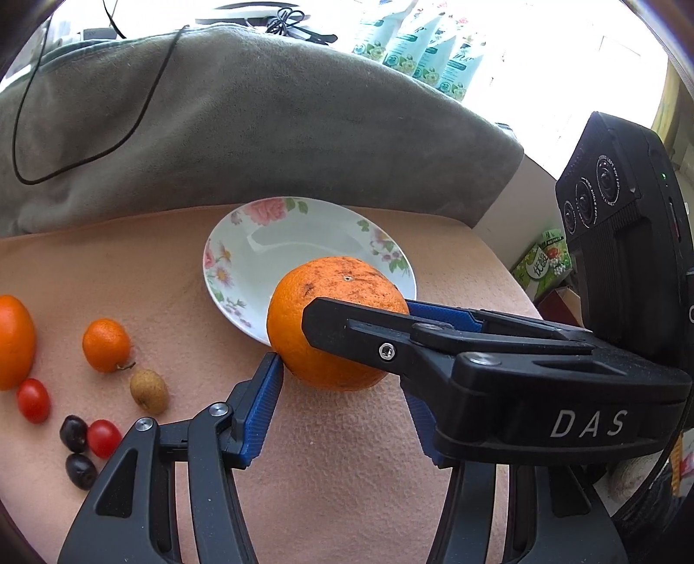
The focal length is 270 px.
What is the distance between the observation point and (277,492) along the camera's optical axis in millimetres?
118

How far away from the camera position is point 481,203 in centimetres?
39.6

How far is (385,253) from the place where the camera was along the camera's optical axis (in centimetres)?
25.8

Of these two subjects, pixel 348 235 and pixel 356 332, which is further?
pixel 348 235

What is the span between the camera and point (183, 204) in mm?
222

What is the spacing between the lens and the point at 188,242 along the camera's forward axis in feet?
0.708

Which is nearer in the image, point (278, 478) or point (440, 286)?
point (278, 478)

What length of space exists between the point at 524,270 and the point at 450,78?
0.560 metres

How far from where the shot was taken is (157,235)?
20.8 cm

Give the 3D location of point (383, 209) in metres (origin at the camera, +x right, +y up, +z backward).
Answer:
(0.056, 0.107, -0.347)

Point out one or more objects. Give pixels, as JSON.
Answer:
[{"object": "orange fruit", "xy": [15, 342]}]

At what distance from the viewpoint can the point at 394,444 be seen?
0.157m

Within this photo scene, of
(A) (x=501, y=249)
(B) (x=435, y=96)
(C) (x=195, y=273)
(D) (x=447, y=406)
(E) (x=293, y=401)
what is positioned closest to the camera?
(D) (x=447, y=406)

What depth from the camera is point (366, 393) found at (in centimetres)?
18.1

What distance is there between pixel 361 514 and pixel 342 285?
139 mm

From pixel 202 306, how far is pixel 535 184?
625mm

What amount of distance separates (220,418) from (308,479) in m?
0.096

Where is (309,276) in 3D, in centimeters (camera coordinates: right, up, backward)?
(-1.4, 0.5, -11.8)
